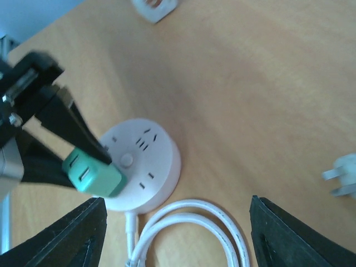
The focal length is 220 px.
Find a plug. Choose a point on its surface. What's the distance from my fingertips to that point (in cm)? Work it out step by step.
Where the fingertips would meet: pixel (177, 209), depth ≈ 9.5 cm
Plug: pixel (91, 178), depth ≈ 17.8 cm
Forward = object depth - fingertip depth = 17.8 - 9.5 = 8.3 cm
Right of the fingertips ≈ -7.0 cm
Down from the fingertips ≈ 0.4 cm
Total distance = √(forward² + right² + down²) = √(8.3² + (-7.0)² + 0.4²) = 10.9 cm
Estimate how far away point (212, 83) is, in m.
0.275
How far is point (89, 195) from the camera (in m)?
0.262
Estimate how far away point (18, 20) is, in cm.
55.1
